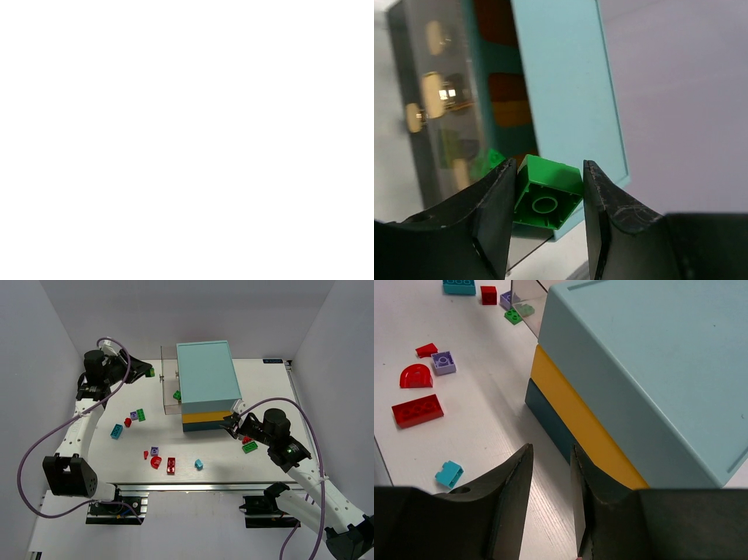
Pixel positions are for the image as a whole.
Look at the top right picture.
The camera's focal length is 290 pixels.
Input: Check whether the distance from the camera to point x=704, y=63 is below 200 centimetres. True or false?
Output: True
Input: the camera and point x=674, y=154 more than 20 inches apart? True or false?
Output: True
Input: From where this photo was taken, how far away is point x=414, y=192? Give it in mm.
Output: 420 millimetres
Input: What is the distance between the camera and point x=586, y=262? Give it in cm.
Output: 78.8 centimetres
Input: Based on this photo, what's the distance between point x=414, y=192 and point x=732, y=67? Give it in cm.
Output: 78.6 centimetres
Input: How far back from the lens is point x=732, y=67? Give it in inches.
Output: 29.3 inches
